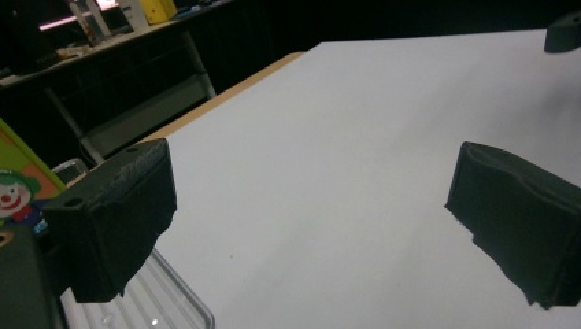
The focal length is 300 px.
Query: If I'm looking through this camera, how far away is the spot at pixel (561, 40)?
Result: 0.18 m
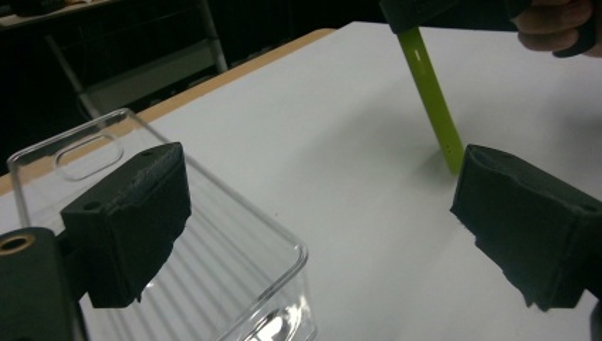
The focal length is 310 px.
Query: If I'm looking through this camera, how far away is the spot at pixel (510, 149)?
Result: 0.28 m
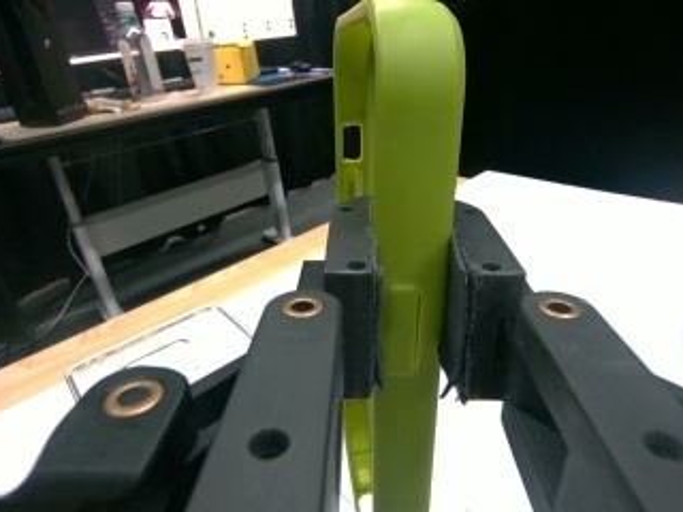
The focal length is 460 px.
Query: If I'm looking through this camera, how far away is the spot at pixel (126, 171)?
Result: 1.67 m
